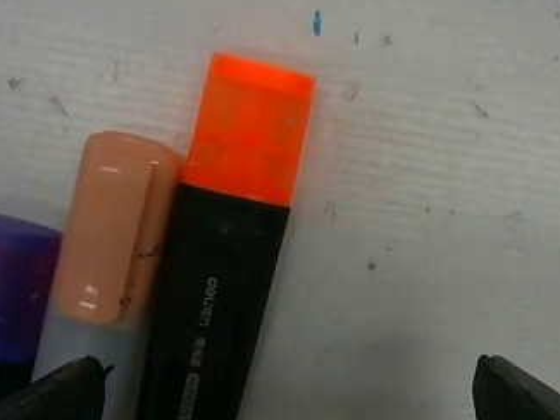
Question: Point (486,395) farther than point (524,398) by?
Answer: about 2.3cm

